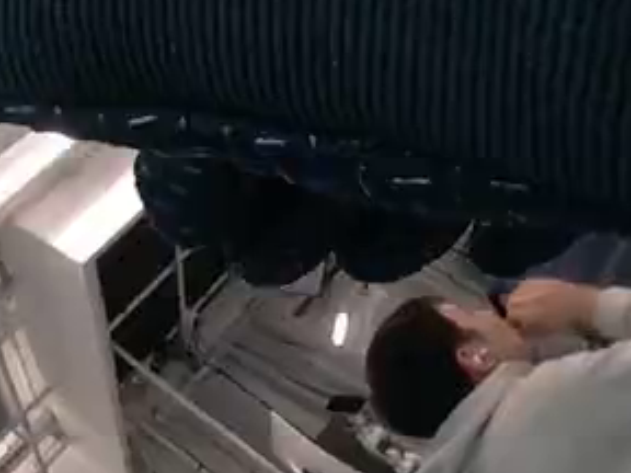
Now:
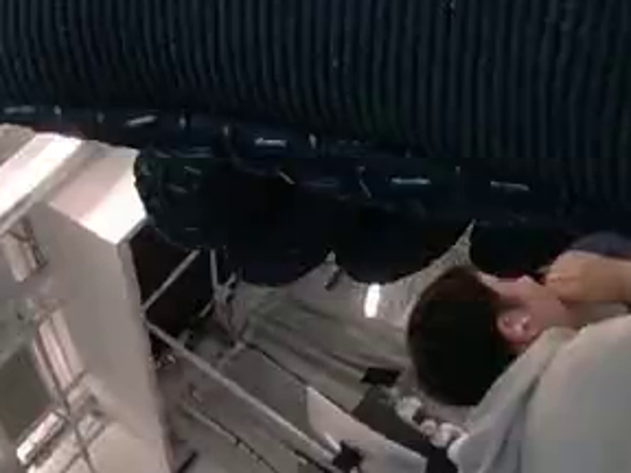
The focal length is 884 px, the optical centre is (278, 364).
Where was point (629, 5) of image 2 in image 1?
on the gripper
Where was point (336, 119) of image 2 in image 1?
on the gripper
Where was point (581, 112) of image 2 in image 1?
on the gripper
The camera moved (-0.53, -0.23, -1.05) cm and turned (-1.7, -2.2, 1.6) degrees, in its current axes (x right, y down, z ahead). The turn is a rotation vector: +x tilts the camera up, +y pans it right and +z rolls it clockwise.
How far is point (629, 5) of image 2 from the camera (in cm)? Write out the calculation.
Match in image 1: it moves with the camera, so can't triangulate
Estimated depth ≈ 5.9 cm
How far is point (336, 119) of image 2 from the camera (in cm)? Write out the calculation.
Match in image 1: it moves with the camera, so can't triangulate
Estimated depth ≈ 7.0 cm
